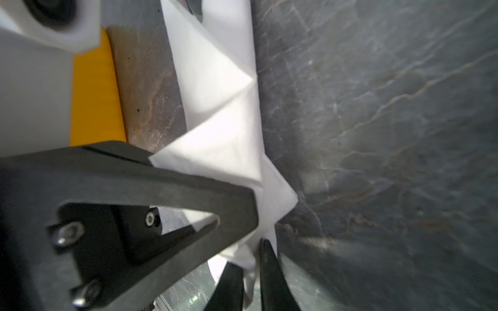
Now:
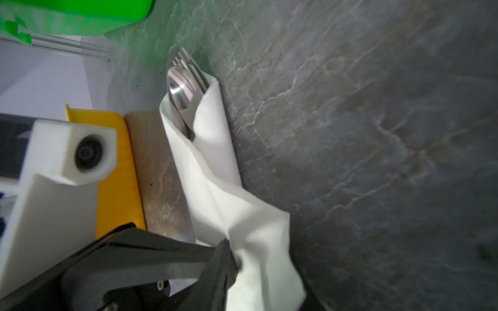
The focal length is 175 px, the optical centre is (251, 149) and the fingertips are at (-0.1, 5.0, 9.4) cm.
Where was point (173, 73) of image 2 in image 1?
out of view
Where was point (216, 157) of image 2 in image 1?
[230, 39]
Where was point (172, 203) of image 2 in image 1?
[163, 129]
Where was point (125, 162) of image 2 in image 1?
[107, 84]
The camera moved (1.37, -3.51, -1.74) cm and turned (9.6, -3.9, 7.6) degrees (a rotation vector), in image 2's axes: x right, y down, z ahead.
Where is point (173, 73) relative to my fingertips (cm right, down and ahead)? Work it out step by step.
Match in image 1: out of view, so can't triangulate
Estimated depth ≈ 11.6 cm
Right of the camera ≈ -5.2 cm
Down from the camera ≈ -4.7 cm
Offset = (right, down, depth) - fingertips = (-5.2, -4.7, 11.6) - (-0.1, 5.0, 9.4) = (-5.1, -9.7, 2.2) cm
Between the fingers? no
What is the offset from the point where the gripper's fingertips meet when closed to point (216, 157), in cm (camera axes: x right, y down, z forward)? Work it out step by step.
Match in image 1: (230, 39)
Lens distortion: small
Without the rotation = (230, 39) rotated by (-9.6, 3.9, -7.6) degrees = (232, 79)
Shift in y = 79 - 157 = -78 px
Pixels from centre = 79 - 149 = -70 px
Depth = (focal length × move down - pixels from centre × move ahead) / shift = (175 × (-3.51) - (-70) × (-1.74)) / (-78) = (-614.25 - 121.8) / (-78) = -736.05 / (-78) = 9.4 cm
Right of the camera = (x - centre x) × depth / focal length = (216 - 251) × 9.4 / 175 = -1.9 cm
Down from the camera = (y - centre y) × depth / focal length = (157 - 149) × 9.4 / 175 = 0.4 cm
Offset = (right, down, depth) - fingertips = (-1.9, 0.4, 9.4) - (-0.1, 5.0, 9.4) = (-1.8, -4.6, 0.0) cm
Between the fingers? no
